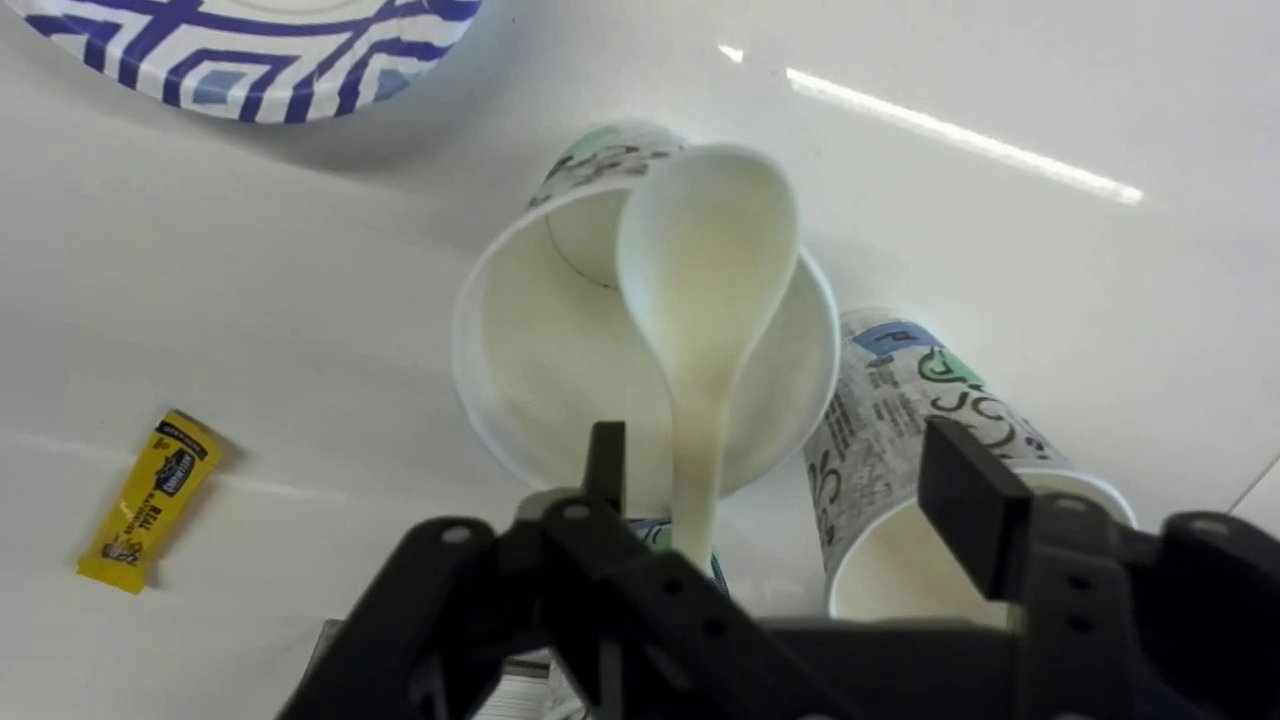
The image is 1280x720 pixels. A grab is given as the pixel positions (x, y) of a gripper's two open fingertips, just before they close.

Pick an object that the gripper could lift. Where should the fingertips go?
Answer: [[97, 477], [209, 524]]

